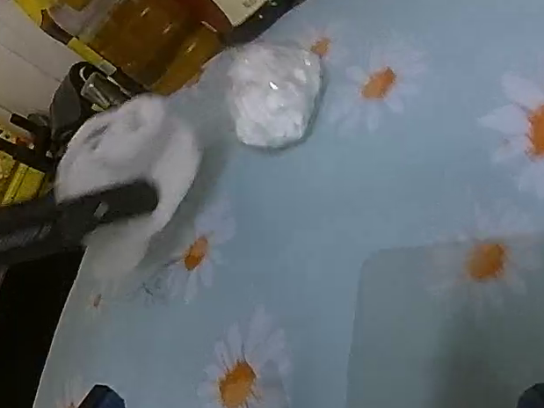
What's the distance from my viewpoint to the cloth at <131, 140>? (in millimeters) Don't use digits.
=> two hundred sixty millimetres
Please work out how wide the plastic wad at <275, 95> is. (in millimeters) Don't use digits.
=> forty-six millimetres
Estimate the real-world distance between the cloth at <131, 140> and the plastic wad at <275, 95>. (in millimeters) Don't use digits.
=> eighty millimetres
